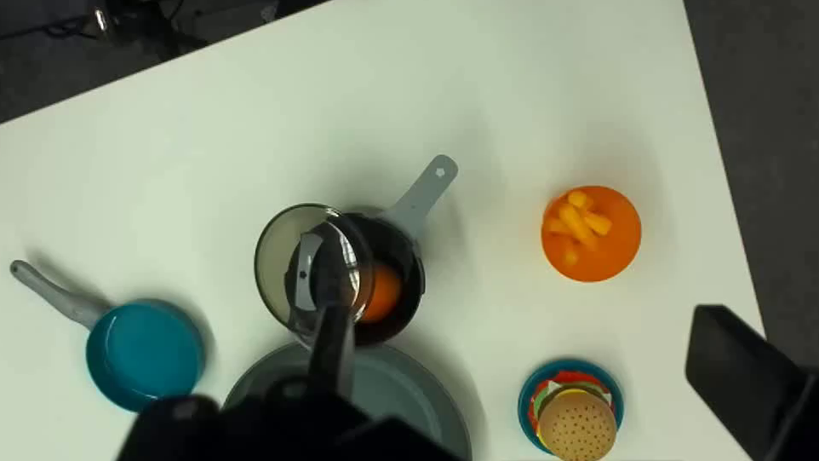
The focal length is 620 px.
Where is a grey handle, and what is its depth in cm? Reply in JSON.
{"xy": [79, 307], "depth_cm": 60.8}
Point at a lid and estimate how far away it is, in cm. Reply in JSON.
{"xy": [314, 256], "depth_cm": 50.2}
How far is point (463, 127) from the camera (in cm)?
56.5
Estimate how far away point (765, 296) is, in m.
1.341
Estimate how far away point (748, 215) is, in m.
1.311
